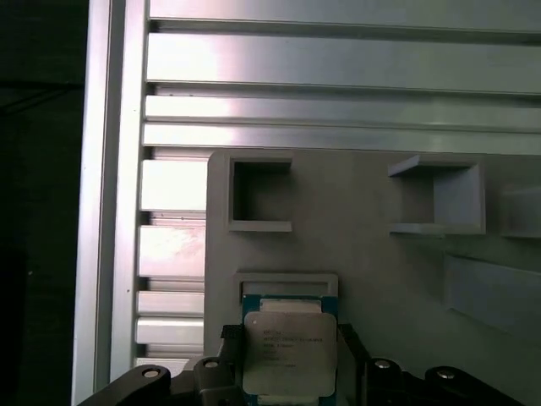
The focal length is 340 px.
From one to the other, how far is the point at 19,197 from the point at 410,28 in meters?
1.198

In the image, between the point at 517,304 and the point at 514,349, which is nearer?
the point at 517,304

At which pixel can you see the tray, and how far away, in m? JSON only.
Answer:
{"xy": [363, 280], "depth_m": 0.197}

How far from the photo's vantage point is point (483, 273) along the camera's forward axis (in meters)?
0.165

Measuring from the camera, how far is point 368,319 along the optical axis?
196 mm

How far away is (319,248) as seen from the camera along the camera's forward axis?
198mm

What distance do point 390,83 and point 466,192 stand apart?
0.085 meters

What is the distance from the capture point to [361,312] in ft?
0.644

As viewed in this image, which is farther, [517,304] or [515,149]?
[515,149]

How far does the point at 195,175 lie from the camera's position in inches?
8.09

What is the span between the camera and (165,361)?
0.200 m

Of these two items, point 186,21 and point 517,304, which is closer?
point 517,304

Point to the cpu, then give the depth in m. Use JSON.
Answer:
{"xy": [289, 356], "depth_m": 0.150}

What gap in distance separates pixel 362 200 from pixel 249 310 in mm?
93

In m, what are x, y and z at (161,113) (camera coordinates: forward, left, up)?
(0.207, 0.066, 0.057)

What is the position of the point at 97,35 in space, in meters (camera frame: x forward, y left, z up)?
(0.206, 0.106, 0.106)

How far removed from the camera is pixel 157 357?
202mm

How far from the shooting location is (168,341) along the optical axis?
20.1 centimetres

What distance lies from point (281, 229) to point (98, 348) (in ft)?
0.453
